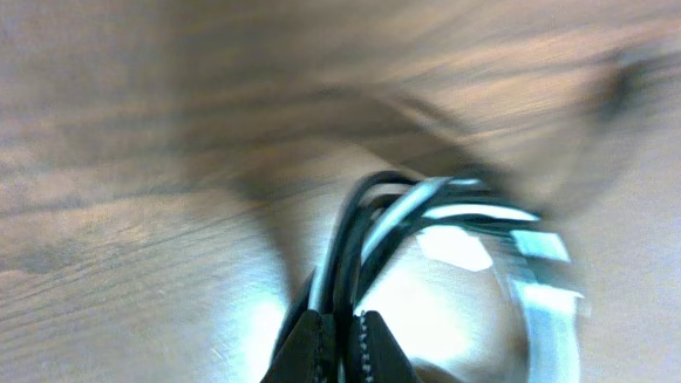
What is the true 3D distance from the spot at [41, 29] to the spot at [613, 293]? Answer in meters. Just the number.
0.262
What's the depth of the spot at [109, 361] in this frame? Answer in meters. Just the number.
0.150
Please report the distance between the lens and the spot at [193, 141]. Answer in meters. Just the number.
0.145
Need depth of the spot at [661, 220] from the camera. Answer in meters. Just the number.
0.178
Compute the depth of the spot at [613, 293] in camera coordinates. Answer in meters. Just the number.
0.179
Which one is more in the foreground, the spot at [639, 207] or the spot at [41, 29]?
spot at [41, 29]
Report the depth value at the spot at [659, 56]. Answer in meters. Just the number.
0.168
